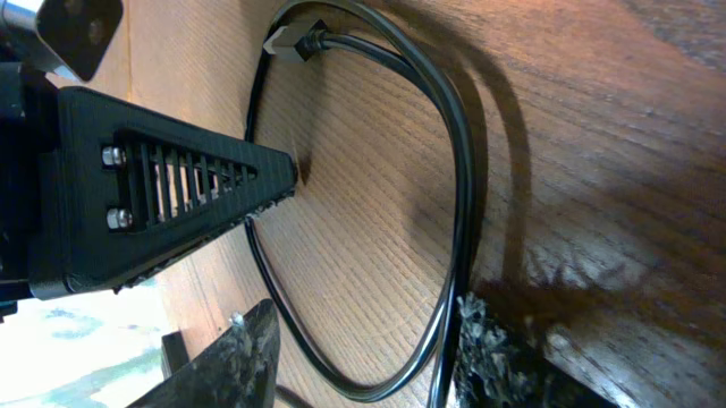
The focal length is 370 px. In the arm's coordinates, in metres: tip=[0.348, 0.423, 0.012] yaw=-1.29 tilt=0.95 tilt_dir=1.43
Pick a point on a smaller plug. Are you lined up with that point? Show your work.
Smaller plug: at (290, 43)
Spot straight below the gripper: (415, 318)
Offset right in the picture: about -0.053 m
Offset up in the picture: about 0.089 m
Picture right, in the arm's axes = (cos(yaw), sin(yaw)) = (cos(-1.29), sin(-1.29)) = (0.277, -0.961)
Picture up, in the arm's axes = (-sin(yaw), cos(yaw)) = (0.961, 0.277)
Move = offset right * picture right + offset up * picture up = -0.053 * (0.277, -0.961) + 0.089 * (0.961, 0.277) = (0.071, 0.076) m
Target = tip + move = (0.348, 0.423) + (0.071, 0.076) = (0.419, 0.499) m
Length of the move = sqrt(0.071^2 + 0.076^2) = 0.104 m
Lined up (within 0.02 m)? 0.104 >= 0.02, so no
